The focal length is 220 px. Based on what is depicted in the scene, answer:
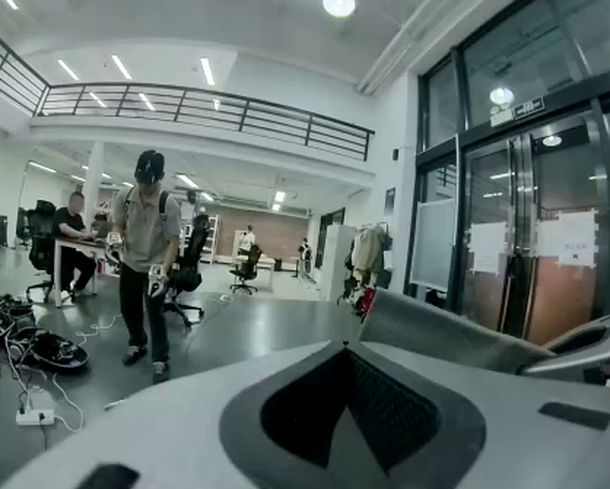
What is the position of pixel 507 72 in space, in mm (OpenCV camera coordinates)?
(2496, -2239, 1603)

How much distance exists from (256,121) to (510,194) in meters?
4.385

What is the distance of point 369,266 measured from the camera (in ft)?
10.382

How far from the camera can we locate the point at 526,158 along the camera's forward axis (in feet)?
4.746

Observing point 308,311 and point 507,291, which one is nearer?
point 507,291

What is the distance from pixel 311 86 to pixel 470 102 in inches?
131.85

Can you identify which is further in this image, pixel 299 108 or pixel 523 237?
pixel 299 108

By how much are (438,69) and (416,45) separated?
0.607 meters

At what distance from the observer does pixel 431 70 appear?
3.049 metres

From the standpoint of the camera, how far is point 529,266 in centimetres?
143.1

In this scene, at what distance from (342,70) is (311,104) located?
3.877ft

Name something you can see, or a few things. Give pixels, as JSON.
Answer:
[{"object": "bag", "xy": [460, 327]}, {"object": "person", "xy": [145, 260]}]

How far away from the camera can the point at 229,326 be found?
2.530 m

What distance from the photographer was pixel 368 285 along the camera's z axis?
3698 millimetres

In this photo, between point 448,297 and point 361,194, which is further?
point 361,194

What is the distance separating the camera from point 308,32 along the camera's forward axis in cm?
350.4

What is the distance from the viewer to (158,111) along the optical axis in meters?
3.651

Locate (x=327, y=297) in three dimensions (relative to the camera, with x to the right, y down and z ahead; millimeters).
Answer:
(487, 1180, 4833)
